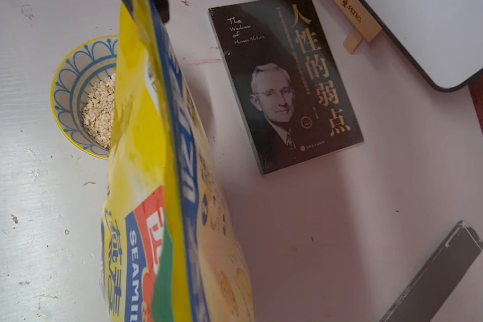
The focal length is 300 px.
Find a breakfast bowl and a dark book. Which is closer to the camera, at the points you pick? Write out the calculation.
Breakfast bowl: pixel (90, 64), depth ≈ 29.5 cm
Dark book: pixel (297, 110), depth ≈ 37.3 cm
Depths: 29.5 < 37.3
Closer to the camera: breakfast bowl
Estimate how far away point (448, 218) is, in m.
0.417
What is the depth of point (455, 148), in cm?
44.0
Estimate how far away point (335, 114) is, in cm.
38.5
